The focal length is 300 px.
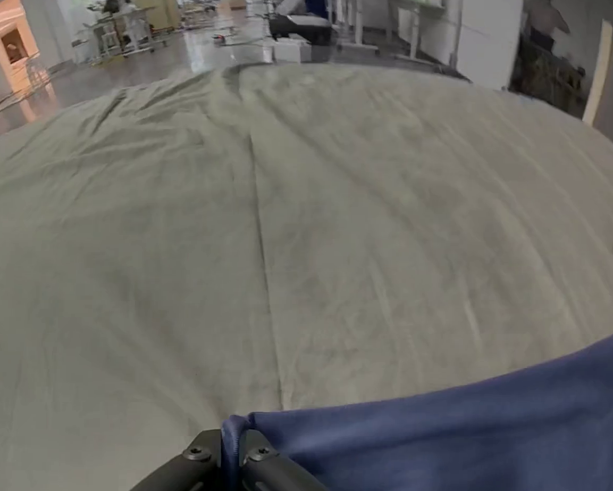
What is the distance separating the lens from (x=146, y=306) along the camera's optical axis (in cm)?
14.0

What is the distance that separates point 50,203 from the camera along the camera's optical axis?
206 millimetres

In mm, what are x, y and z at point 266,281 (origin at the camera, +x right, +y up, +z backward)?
(-21, -19, -157)

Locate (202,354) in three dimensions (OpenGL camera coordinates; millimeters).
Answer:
(-46, -49, -125)

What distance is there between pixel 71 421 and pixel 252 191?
7.09 inches

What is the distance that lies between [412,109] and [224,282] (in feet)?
1.11

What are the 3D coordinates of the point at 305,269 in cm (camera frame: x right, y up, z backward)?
(0.0, -1.3, -16.5)

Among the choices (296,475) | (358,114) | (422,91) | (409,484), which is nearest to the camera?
(296,475)

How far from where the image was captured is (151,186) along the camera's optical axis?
0.22 metres

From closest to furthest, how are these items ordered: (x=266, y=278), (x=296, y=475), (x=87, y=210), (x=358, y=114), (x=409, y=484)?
(x=296, y=475), (x=409, y=484), (x=266, y=278), (x=87, y=210), (x=358, y=114)

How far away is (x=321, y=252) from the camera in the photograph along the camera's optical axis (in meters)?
0.17

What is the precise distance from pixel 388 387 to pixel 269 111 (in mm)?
298

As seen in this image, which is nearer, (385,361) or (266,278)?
(385,361)

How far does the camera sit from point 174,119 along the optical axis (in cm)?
31.1

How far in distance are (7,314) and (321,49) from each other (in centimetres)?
357.8

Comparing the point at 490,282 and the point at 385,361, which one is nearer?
the point at 385,361

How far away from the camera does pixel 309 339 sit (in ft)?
0.45

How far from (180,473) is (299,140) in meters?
0.26

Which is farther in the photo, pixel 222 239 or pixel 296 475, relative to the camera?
pixel 222 239

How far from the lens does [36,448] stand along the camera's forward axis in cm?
7.7

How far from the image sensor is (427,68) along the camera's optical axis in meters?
2.84

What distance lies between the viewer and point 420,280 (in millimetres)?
167

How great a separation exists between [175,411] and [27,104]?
16.650 ft
